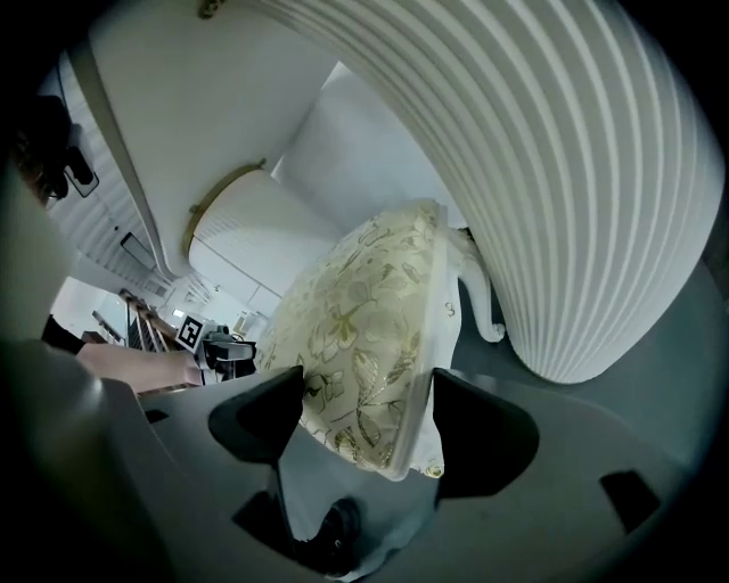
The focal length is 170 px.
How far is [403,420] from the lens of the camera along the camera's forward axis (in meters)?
0.066

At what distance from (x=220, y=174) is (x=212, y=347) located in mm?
395

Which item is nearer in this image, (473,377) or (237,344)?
(473,377)

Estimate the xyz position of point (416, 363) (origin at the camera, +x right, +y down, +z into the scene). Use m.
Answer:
(0.024, 0.036, 0.077)

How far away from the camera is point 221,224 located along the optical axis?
1.148 feet

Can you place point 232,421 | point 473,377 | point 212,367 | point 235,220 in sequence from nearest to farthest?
point 232,421
point 473,377
point 212,367
point 235,220

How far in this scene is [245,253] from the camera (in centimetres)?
39.8

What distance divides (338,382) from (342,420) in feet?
0.069

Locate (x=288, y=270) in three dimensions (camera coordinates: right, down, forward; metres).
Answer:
(-0.218, -0.051, 0.461)

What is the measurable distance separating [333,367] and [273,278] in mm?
438

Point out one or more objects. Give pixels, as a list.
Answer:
- seat [365,330]

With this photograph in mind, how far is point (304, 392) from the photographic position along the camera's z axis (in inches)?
3.60

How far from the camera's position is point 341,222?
58.6cm

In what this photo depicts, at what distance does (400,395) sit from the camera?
0.071m

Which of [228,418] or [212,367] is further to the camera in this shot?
[212,367]

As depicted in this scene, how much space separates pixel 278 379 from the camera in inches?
2.52

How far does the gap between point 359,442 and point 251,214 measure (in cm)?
51.3

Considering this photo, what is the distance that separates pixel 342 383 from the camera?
83 mm
